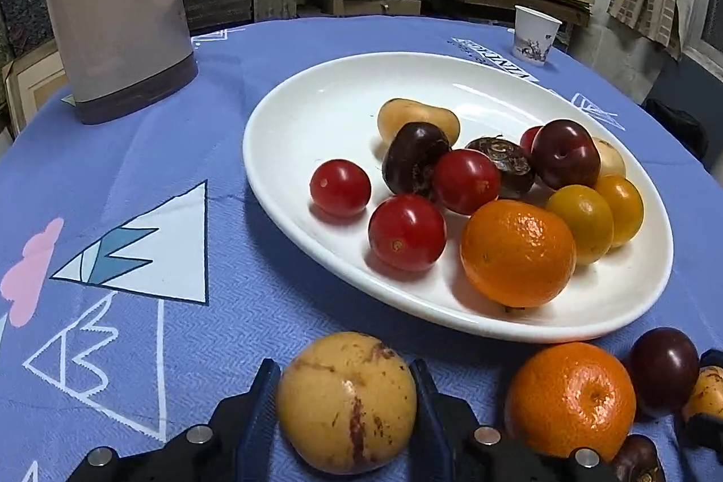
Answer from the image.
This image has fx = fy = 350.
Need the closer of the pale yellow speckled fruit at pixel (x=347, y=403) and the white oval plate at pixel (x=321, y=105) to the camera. the pale yellow speckled fruit
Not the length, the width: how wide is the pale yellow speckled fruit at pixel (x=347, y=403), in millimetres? 42 millimetres
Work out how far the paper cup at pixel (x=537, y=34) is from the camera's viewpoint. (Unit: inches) 13.7 inches
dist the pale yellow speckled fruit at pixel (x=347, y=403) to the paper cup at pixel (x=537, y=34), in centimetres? 53.6 centimetres
